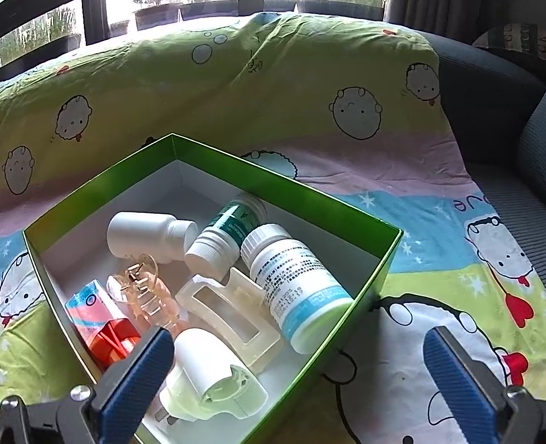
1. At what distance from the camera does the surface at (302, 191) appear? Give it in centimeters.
It's about 24 cm away.
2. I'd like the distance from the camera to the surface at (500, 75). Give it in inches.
That's 17 in.
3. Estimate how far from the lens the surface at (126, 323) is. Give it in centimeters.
It's about 17 cm away.
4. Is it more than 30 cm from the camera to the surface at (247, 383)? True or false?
False
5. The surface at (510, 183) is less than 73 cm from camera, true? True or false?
True
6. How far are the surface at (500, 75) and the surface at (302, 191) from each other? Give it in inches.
Just about 22 in.
